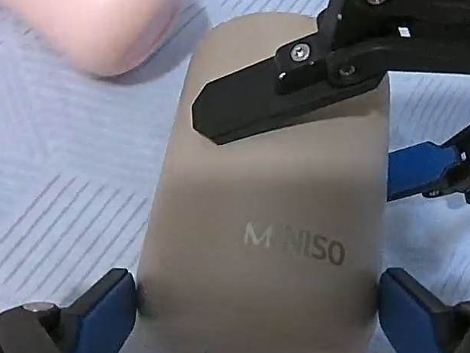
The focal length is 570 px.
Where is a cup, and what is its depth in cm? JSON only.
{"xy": [269, 201], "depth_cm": 14.3}
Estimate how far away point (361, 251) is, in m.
0.143
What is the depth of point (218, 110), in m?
0.156
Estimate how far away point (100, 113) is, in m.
0.230
